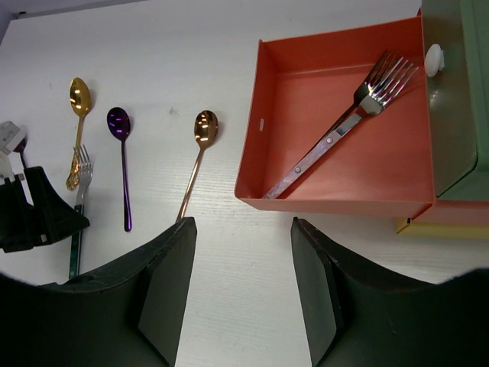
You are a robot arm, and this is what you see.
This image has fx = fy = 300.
- Would moving the gripper 22 inches in its pointing direction leave it still before the purple spoon @ [118, 118]?
- No
- How far apart sideways are the gripper tips and the teal-handled fork @ [85, 170], and in what direction?
- For the teal-handled fork @ [85, 170]: 10.2 inches left.
- Estimate how far the purple spoon @ [118, 118] sits to the left or right of the gripper tips.
- Estimate: 7.9 inches left.
- how far do the fingers have to go forward to get to the teal-handled fork @ [85, 170]
- Approximately 10.1 inches.
